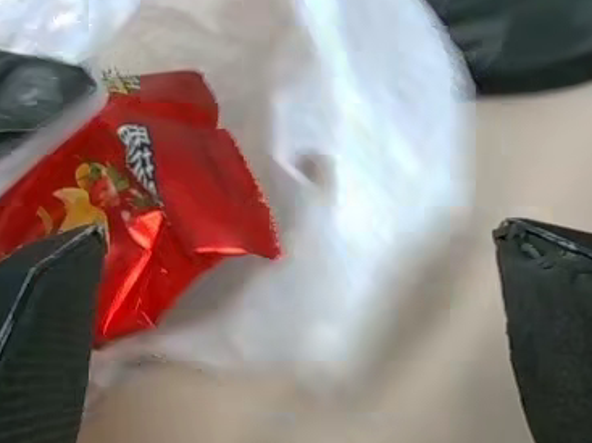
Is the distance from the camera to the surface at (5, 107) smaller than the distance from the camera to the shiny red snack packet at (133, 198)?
yes
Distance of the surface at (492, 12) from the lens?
It's 13.2 inches away.
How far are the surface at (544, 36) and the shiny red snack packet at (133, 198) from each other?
Roughly 9.0 inches in a straight line.
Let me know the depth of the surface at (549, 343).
Roughly 3.4 inches from the viewpoint.
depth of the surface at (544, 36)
It's about 12.2 inches away.
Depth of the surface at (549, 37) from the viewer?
The camera is 12.2 inches from the surface at (549, 37).
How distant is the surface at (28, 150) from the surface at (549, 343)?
approx 4.5 inches
